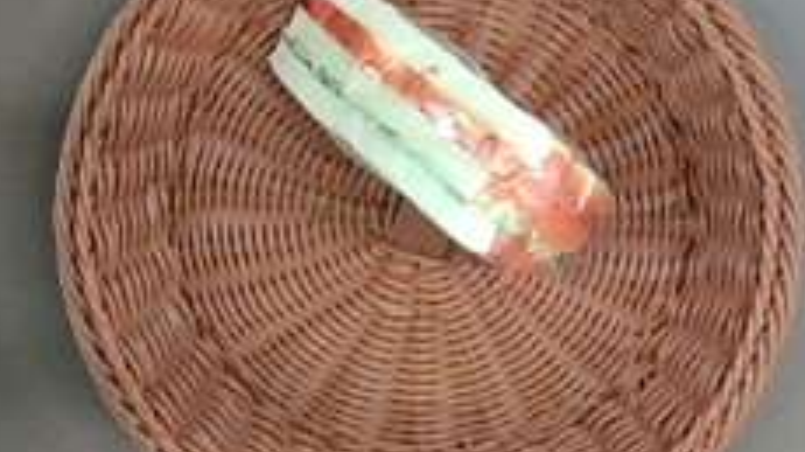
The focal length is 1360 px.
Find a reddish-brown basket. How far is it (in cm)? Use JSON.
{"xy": [386, 408], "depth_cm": 59.2}
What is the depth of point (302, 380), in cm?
58.9
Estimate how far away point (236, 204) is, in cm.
57.5
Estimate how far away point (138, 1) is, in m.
0.52
